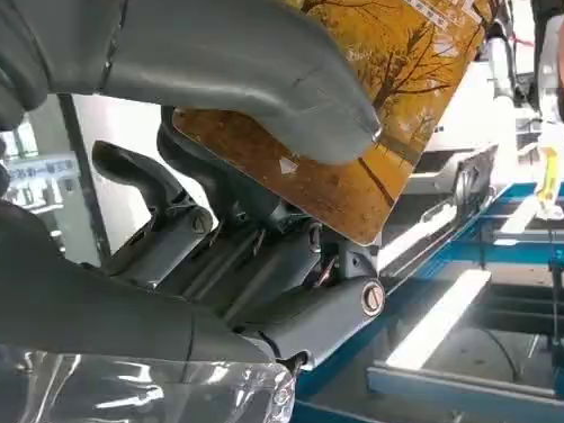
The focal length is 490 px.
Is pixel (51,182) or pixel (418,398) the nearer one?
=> pixel (418,398)
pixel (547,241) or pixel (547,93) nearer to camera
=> pixel (547,93)
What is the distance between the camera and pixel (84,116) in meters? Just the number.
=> 3.55
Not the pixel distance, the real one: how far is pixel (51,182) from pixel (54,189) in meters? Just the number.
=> 0.05
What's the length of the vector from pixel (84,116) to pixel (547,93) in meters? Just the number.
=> 3.00
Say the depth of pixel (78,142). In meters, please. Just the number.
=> 3.66
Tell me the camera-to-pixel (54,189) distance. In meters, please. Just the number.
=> 3.68
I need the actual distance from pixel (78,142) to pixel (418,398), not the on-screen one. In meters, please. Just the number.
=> 2.86
